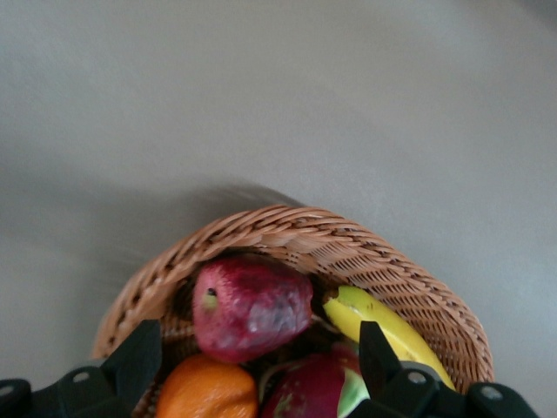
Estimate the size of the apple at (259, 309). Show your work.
True span ~ 8.0 cm
Opposite edges: (191, 309), (311, 309)
Span in pixels = 311 - 191 = 120 px
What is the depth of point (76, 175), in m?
0.23
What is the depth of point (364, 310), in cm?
26.3
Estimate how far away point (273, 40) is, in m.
0.25
